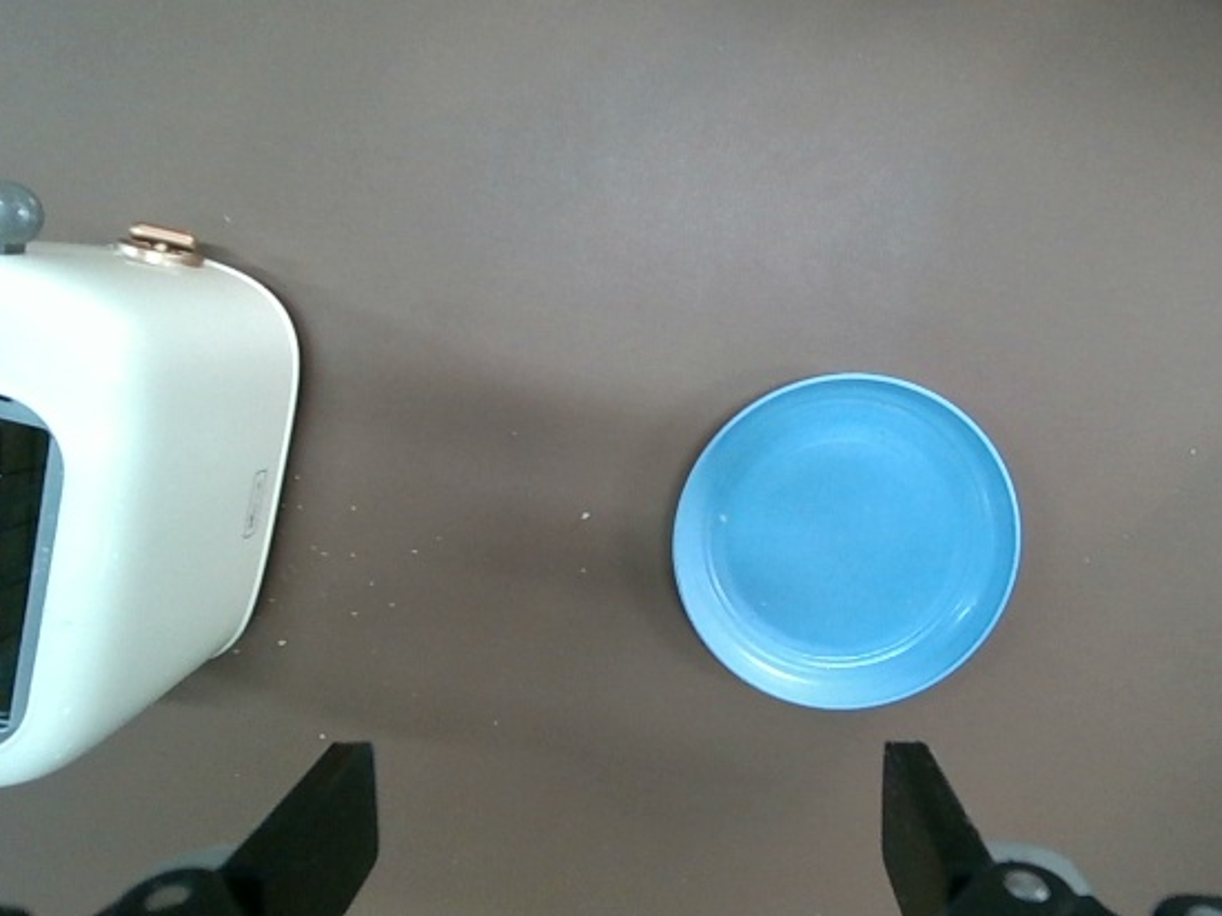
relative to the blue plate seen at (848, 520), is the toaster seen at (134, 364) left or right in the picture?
left

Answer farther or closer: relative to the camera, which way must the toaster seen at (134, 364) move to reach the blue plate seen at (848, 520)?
farther

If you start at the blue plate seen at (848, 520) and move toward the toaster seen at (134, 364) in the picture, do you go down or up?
up

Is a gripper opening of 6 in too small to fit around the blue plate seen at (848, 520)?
yes

